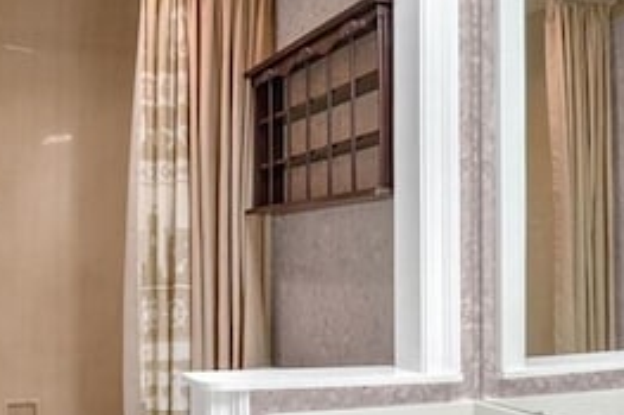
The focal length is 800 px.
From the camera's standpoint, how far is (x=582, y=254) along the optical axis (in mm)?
1827

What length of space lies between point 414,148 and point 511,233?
1.05 feet

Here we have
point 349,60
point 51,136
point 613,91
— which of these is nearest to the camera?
point 613,91

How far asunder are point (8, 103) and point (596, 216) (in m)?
2.76

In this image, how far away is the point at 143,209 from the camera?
3.14 m

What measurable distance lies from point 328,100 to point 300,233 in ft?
2.08

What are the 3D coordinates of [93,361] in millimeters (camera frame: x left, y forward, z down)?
(1044, 3662, 736)

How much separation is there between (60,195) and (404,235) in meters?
2.12

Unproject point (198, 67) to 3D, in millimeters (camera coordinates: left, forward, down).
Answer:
(470, 3246, -562)

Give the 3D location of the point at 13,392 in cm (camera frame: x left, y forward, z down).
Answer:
(138, 349, 86)

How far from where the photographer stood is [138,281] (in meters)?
3.14

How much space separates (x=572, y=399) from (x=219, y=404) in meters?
0.80

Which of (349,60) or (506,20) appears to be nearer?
(506,20)

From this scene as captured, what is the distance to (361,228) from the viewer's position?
2.72 m

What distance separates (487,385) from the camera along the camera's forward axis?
2.06 meters

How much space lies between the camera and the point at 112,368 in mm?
3695

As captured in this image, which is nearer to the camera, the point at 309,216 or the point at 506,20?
the point at 506,20

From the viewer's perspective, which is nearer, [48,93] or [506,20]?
[506,20]

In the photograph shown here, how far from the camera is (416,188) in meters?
2.08

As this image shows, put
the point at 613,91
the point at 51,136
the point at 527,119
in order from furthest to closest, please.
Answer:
1. the point at 51,136
2. the point at 527,119
3. the point at 613,91

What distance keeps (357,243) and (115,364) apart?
5.19 feet

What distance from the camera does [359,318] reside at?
270 cm

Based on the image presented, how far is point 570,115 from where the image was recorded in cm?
188
